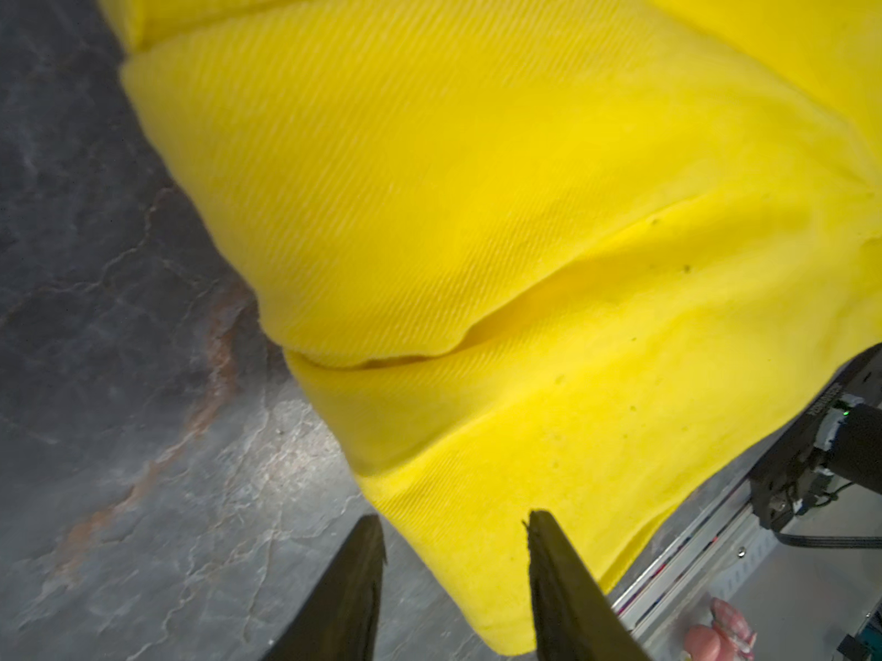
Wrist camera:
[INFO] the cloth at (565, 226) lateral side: right
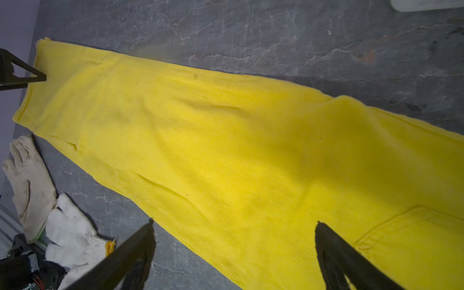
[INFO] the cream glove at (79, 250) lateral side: left
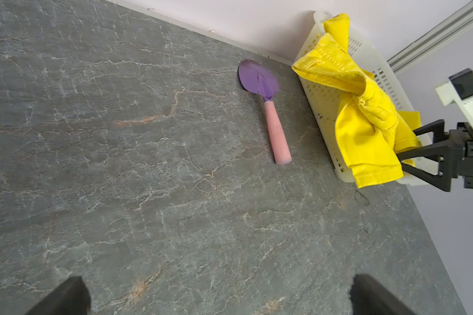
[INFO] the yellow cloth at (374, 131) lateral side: right
